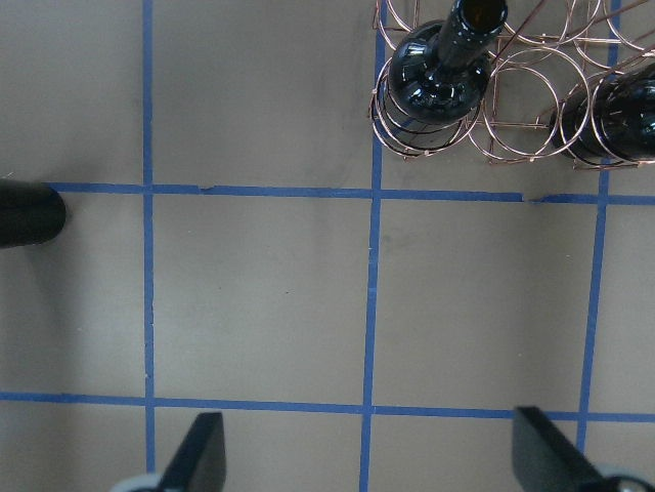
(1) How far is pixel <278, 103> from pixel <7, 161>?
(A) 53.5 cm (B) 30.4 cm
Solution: B
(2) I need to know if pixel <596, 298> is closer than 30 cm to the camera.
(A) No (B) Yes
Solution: A
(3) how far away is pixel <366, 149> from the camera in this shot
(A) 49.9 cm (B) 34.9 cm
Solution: A
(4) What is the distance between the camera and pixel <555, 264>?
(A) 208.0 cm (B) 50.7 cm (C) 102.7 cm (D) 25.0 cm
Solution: B
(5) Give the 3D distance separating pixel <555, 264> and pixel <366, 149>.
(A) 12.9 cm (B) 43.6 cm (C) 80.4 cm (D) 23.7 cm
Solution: D
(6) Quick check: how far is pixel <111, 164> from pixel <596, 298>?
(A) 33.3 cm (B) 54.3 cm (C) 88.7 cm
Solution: B
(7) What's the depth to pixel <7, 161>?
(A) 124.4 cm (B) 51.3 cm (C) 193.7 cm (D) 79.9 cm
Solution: B
